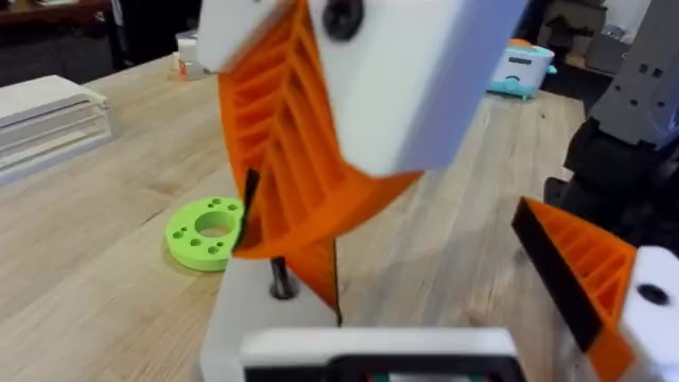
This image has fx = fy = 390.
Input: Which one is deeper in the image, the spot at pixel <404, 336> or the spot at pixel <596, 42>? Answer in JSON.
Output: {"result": "spot at pixel <596, 42>"}
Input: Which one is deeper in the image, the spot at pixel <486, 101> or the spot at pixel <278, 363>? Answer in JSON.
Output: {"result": "spot at pixel <486, 101>"}
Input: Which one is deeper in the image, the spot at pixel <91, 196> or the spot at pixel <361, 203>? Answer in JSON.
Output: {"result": "spot at pixel <91, 196>"}
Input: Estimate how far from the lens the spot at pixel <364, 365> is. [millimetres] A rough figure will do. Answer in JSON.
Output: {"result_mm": 94}
